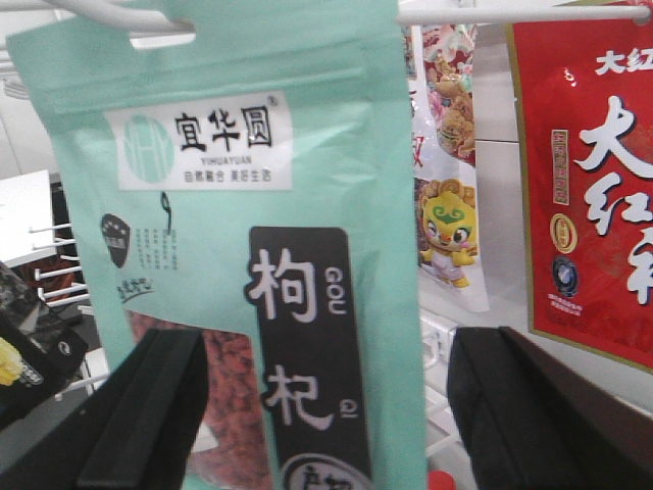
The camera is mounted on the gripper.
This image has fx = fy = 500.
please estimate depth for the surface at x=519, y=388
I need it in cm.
Looks like 8.9 centimeters.
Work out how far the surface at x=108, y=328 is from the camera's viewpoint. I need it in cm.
About 19.3 centimeters.
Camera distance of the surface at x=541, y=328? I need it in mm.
Around 365 millimeters.
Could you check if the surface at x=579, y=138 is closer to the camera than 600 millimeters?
yes
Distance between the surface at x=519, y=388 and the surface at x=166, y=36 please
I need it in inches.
Estimated: 4.6 inches.
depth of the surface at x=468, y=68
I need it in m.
Depth: 0.288 meters.
